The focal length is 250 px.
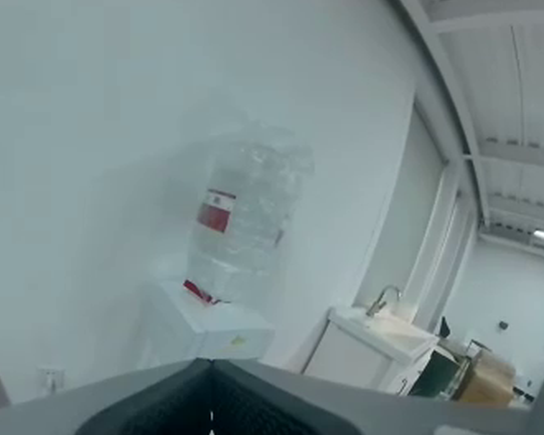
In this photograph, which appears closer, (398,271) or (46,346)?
(46,346)

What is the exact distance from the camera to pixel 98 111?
55.0 centimetres

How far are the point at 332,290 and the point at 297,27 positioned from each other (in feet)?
4.251

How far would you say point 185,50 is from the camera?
2.212 ft

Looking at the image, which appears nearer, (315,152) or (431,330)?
(315,152)

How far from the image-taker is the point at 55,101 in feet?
1.545

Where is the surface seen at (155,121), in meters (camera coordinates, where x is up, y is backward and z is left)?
(0.292, -0.658, 0.328)

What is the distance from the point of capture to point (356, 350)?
1.256 metres

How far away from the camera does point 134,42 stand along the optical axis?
0.574 m

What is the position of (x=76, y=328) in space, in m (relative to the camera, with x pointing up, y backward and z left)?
(-0.352, -0.581, 0.603)

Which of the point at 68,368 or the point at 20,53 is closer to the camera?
the point at 20,53

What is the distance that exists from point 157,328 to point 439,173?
3397 millimetres

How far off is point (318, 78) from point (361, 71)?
0.376 meters

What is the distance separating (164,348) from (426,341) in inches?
72.01

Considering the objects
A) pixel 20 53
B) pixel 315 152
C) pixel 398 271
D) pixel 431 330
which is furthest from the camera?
pixel 431 330

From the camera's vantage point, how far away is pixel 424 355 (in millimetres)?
1503

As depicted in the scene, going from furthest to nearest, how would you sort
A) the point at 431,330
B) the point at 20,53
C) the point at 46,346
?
the point at 431,330 > the point at 46,346 > the point at 20,53

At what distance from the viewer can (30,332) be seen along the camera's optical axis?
0.485m

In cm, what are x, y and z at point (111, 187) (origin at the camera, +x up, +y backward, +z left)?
(9.5, -60.6, 44.6)

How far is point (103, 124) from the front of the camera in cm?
56.4

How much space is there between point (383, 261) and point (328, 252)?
42.82 inches

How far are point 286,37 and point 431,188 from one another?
100.28 inches

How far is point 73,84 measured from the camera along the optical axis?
494mm
